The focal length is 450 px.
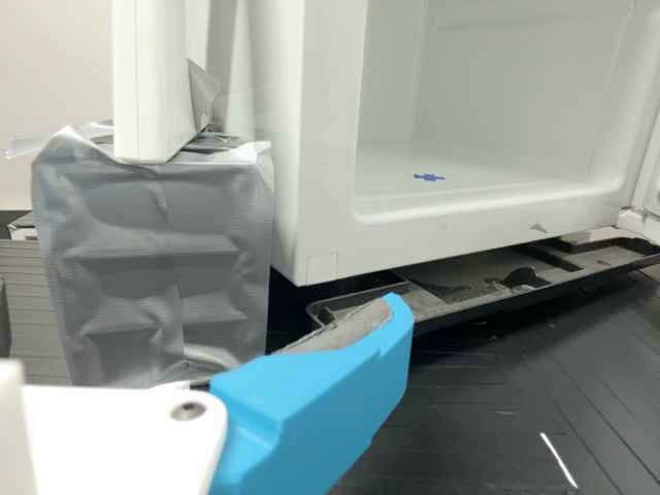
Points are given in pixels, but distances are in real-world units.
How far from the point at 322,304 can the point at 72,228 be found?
12.2 centimetres

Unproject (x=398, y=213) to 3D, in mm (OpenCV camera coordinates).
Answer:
(38, -20, 265)

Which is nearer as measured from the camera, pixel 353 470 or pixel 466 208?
pixel 353 470

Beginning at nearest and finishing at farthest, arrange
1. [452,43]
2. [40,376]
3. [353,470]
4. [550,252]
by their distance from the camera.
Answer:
[353,470] → [40,376] → [550,252] → [452,43]

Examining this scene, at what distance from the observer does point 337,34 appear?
20.7cm

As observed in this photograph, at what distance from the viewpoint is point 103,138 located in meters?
0.187

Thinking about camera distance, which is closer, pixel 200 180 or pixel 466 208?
pixel 200 180

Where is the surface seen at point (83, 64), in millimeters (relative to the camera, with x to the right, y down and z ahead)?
(-353, -258, 640)

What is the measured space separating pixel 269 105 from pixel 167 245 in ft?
0.291

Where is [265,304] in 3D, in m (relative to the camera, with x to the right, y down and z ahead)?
(-0.034, 0.029, 0.222)

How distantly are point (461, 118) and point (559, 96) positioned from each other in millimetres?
117

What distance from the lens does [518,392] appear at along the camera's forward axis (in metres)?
0.232

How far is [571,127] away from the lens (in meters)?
0.409

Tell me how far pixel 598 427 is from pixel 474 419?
5.6 centimetres

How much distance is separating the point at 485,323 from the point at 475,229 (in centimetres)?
6.2

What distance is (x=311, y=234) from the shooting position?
23.4 centimetres

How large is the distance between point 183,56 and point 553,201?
274 millimetres

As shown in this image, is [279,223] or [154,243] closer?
[154,243]

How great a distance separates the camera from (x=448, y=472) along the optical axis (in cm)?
18.4

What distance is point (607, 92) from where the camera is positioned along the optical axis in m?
0.381

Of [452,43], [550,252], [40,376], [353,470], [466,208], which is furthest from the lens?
[452,43]

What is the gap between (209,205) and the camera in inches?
7.77

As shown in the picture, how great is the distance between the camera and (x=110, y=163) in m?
0.181
